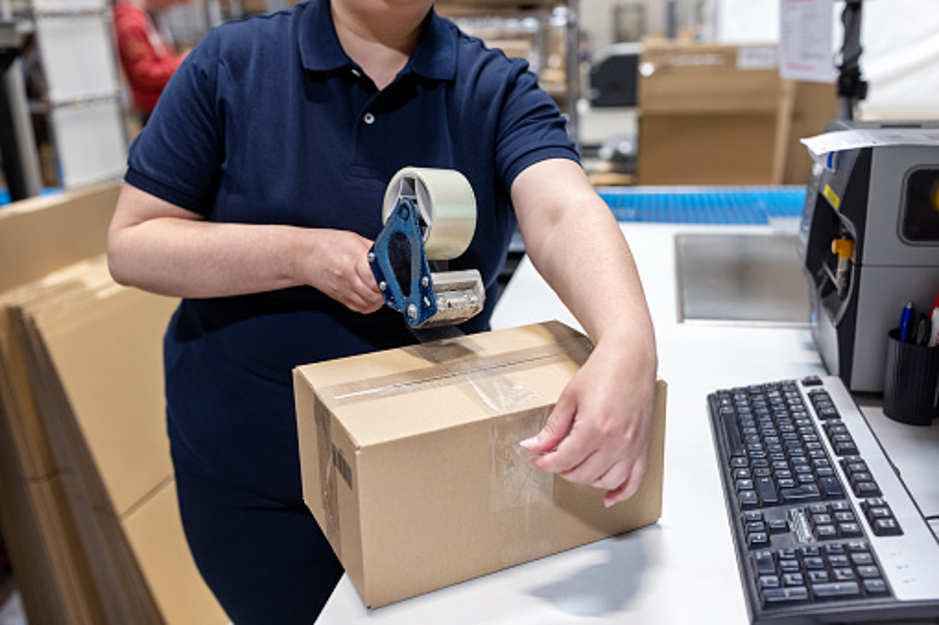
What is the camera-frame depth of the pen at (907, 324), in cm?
102.3
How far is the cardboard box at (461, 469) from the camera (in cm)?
71.6
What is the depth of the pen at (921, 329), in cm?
101.5
